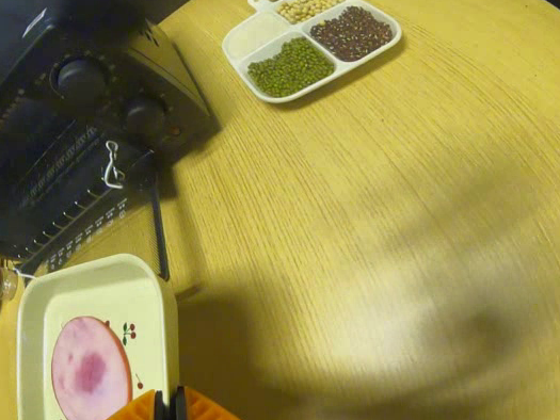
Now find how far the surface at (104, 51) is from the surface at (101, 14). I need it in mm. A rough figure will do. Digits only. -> 82
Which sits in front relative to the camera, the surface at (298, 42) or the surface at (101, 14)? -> surface at (101, 14)
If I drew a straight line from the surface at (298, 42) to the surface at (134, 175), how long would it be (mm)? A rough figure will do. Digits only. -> 206
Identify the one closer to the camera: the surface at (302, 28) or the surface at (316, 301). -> surface at (316, 301)
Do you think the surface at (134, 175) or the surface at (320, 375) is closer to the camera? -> surface at (320, 375)
